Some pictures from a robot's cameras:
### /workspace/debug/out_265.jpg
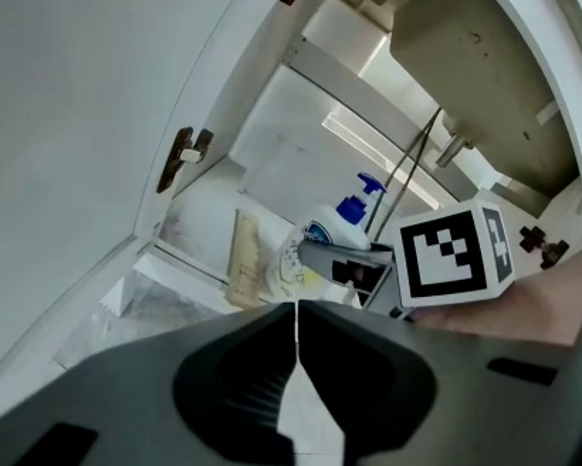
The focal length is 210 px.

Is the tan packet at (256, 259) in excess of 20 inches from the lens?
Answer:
No
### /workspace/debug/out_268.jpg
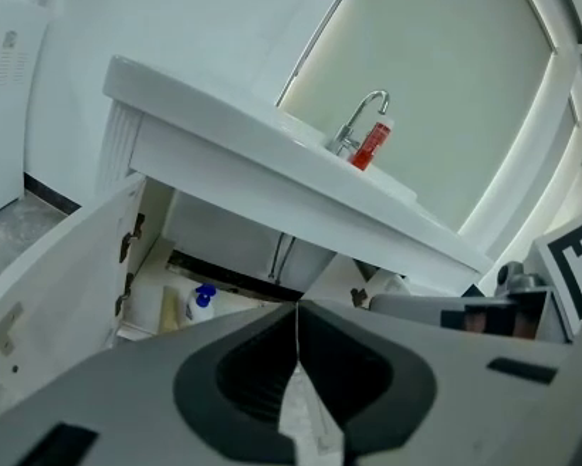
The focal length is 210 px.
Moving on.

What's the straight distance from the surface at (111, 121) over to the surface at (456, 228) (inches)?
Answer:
73.9 inches
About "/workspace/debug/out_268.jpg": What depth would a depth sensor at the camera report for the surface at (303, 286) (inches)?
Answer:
43.8 inches
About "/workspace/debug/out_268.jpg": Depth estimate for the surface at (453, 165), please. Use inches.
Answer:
41.1 inches
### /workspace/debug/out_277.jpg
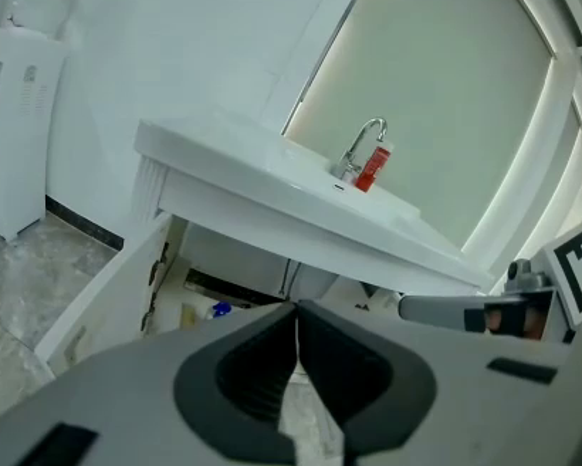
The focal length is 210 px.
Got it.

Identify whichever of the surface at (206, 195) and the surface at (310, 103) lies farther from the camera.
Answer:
The surface at (310, 103)
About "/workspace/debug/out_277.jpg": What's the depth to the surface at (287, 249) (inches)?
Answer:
15.9 inches
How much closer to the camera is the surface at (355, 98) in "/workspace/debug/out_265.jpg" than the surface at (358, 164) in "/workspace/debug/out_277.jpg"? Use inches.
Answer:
11.6 inches
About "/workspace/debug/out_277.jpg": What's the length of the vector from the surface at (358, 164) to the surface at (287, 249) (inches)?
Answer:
21.7 inches
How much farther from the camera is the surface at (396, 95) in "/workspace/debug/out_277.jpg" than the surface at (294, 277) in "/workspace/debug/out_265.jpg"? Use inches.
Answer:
20.9 inches
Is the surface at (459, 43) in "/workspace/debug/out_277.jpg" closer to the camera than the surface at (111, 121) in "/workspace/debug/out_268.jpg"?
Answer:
No
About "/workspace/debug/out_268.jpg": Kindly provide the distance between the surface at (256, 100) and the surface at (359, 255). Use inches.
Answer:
23.1 inches
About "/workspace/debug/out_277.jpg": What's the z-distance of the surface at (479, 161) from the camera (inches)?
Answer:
40.8 inches
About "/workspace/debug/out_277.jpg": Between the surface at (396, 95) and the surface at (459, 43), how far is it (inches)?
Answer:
21.0 inches
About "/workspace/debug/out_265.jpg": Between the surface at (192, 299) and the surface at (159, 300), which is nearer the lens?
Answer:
The surface at (192, 299)
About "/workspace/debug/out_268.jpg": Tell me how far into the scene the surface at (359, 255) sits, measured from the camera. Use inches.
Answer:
16.3 inches
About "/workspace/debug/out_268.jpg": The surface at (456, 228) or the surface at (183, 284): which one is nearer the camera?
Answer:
The surface at (183, 284)
